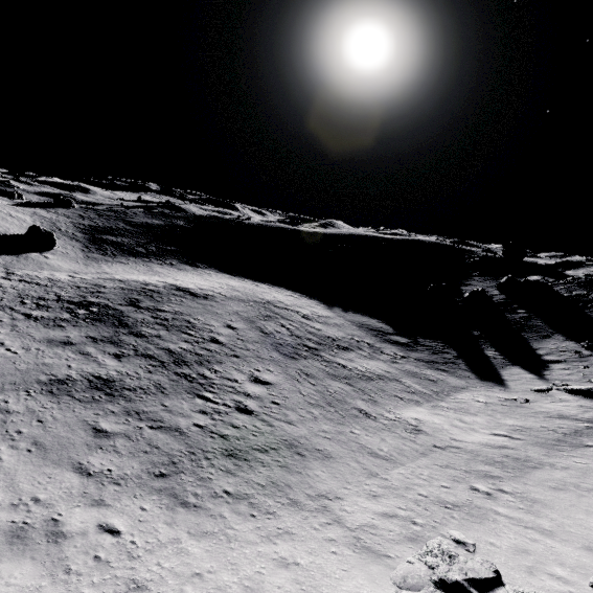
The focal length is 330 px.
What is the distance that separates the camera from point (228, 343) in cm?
2402

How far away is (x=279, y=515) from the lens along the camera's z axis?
11331 millimetres

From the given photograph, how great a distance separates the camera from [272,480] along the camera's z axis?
12.9 meters

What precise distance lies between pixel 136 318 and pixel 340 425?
55.5 ft

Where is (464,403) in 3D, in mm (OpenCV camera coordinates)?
(10761, 6785, 21659)

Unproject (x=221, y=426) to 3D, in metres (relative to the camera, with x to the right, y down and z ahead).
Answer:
(-3.42, 5.88, 15.54)

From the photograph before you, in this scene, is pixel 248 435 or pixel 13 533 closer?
pixel 13 533

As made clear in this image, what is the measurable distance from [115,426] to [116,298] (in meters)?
16.9

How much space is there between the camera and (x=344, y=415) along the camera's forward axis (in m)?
18.4

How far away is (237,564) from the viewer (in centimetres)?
925

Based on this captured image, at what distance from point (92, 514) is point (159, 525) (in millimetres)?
1991

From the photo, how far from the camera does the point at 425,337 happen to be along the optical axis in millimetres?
32749

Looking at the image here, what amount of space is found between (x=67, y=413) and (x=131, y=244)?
41.9m

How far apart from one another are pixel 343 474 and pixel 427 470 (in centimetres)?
377

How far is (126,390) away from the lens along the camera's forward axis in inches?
664

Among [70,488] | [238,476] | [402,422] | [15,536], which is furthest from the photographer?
[402,422]

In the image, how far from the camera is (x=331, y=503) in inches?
477

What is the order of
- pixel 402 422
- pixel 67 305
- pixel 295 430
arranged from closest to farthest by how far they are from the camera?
1. pixel 295 430
2. pixel 402 422
3. pixel 67 305

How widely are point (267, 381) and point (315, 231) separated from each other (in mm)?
58170

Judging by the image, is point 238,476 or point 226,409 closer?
point 238,476

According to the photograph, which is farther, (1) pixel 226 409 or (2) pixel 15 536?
(1) pixel 226 409

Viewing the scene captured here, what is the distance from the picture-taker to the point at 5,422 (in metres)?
13.2

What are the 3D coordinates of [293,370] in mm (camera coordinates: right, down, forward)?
(-198, 4822, 22108)
